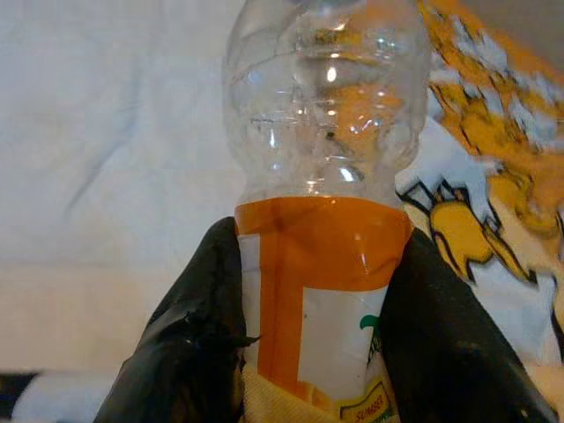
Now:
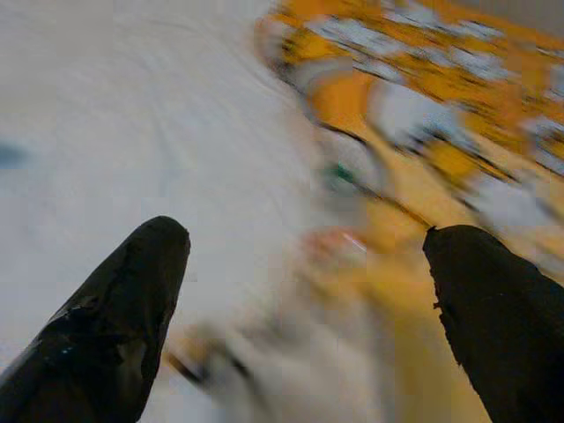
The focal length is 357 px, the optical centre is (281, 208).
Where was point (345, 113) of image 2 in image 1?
hidden
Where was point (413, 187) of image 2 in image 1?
hidden
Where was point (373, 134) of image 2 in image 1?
hidden
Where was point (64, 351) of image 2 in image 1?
on the gripper
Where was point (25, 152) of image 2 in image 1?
out of view
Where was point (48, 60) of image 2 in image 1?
out of view
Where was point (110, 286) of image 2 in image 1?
on the gripper
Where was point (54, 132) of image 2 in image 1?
out of view
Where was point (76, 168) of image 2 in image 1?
out of view
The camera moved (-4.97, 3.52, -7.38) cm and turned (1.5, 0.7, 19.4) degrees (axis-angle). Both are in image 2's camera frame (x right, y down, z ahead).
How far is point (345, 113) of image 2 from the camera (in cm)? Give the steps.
Same point in image 1: hidden, so can't triangulate
Depth by eye ≈ 38.2 cm
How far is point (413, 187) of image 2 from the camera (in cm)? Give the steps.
Same point in image 1: hidden, so can't triangulate
Depth by eye ≈ 30.2 cm
